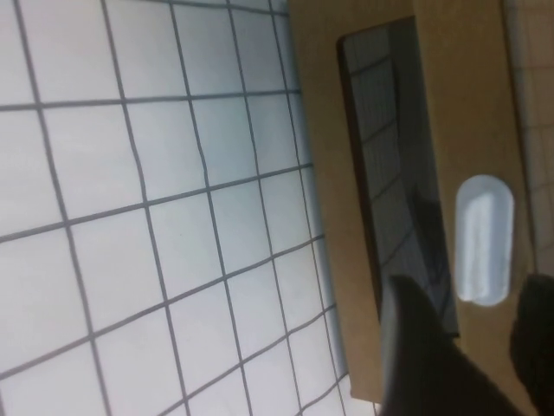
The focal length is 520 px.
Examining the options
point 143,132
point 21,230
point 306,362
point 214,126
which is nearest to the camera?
point 21,230

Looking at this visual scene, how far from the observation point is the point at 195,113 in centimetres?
27.0

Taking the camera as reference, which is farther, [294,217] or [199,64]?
[294,217]

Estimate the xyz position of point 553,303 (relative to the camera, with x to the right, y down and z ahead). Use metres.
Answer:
(0.055, 0.018, 0.103)

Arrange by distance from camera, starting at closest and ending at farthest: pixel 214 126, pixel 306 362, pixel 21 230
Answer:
pixel 21 230
pixel 214 126
pixel 306 362

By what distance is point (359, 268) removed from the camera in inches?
12.84

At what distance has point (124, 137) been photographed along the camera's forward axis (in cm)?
23.7

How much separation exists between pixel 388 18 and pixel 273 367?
0.670 ft

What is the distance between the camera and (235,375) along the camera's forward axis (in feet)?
0.908

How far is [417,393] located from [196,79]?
0.229 metres

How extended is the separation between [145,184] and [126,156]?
1.5cm

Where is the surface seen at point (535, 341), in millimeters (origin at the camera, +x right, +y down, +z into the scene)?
(56, 27, 111)

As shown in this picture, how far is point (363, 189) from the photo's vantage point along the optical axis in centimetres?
31.6

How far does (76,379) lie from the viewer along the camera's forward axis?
0.212 meters

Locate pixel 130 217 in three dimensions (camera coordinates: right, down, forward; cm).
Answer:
(-6.3, 0.1, 23.6)

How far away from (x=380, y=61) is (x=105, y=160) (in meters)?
0.164

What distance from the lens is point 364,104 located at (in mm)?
308

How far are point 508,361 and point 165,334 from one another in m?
0.146

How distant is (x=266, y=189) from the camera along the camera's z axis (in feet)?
1.002

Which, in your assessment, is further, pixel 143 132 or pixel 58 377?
pixel 143 132

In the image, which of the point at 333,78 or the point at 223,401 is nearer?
the point at 223,401

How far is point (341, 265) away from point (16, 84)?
21.0cm

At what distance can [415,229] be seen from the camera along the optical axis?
1.004 feet
